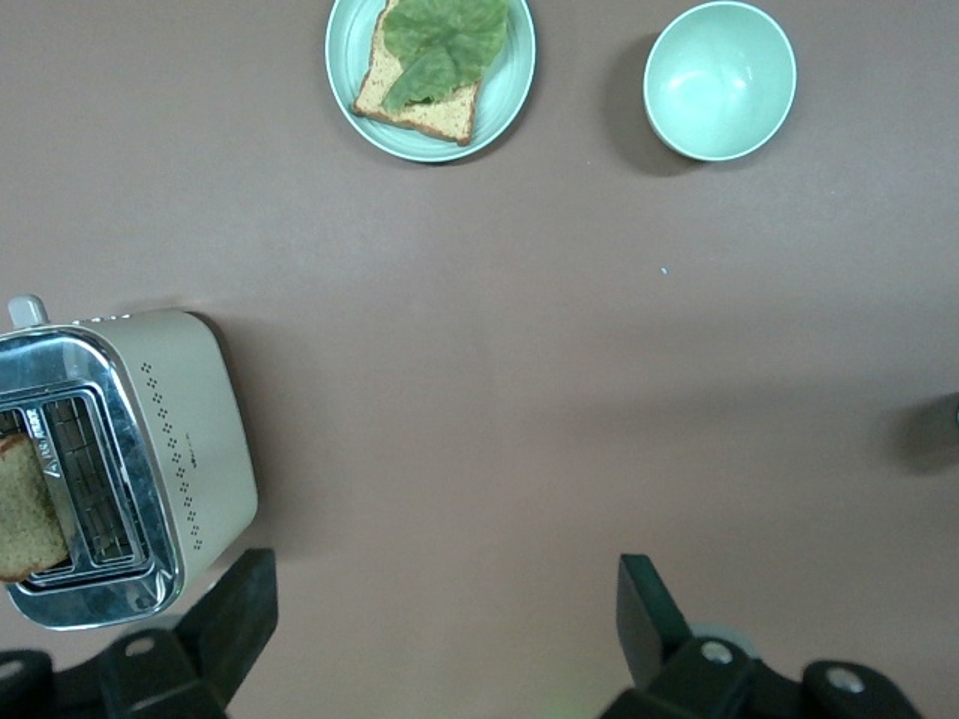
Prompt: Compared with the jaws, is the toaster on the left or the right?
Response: Left.

